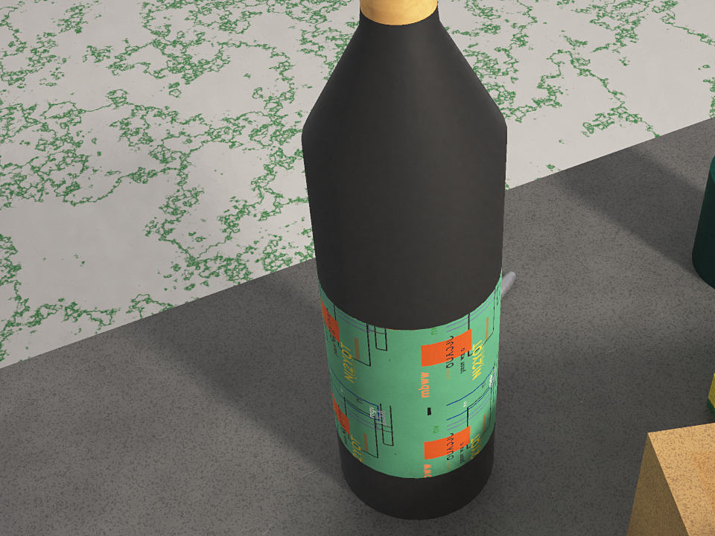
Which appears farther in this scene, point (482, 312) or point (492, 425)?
point (492, 425)

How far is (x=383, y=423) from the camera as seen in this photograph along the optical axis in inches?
21.66

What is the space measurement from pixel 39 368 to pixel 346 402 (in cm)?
24.2

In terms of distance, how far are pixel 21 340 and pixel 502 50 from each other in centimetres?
111.3

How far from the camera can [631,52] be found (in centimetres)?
222.5

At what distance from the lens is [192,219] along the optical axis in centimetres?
194.7

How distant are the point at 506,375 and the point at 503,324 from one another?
0.04m

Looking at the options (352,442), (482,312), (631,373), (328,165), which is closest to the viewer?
(328,165)

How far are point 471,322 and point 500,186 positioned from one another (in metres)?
0.07

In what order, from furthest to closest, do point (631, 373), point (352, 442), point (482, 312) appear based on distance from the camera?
point (631, 373), point (352, 442), point (482, 312)

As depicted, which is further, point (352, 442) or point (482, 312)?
point (352, 442)

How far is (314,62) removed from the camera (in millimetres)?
2269

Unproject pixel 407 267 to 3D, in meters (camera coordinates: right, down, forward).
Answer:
(0.021, 0.000, 0.470)

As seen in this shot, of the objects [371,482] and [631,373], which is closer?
[371,482]

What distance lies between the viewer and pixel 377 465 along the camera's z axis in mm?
579

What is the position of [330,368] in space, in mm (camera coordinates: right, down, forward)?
(-14, 51, 564)

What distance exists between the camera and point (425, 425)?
547mm

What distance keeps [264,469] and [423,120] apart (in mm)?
278

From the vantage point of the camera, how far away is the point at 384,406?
54.0cm

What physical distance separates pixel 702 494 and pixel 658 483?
2.4 centimetres

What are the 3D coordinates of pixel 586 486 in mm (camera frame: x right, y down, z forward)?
(127, 121, 615)

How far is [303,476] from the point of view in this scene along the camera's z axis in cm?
63.1

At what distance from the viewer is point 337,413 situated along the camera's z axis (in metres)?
0.59
